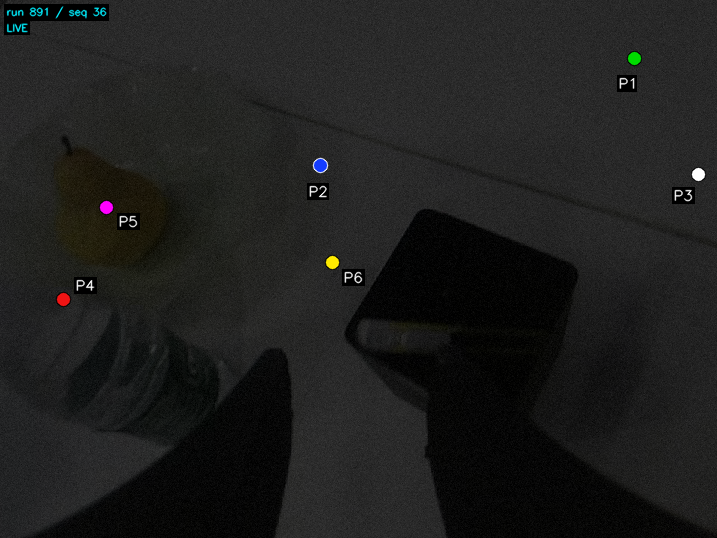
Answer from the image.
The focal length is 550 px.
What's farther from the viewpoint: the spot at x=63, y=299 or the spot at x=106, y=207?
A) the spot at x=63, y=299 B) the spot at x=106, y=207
B
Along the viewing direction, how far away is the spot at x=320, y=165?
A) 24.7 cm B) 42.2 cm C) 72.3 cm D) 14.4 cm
B
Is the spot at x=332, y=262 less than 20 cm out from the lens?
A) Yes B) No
B
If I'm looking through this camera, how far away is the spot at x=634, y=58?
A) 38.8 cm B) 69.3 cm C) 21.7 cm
A
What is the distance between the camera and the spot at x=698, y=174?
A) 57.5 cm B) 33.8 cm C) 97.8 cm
B
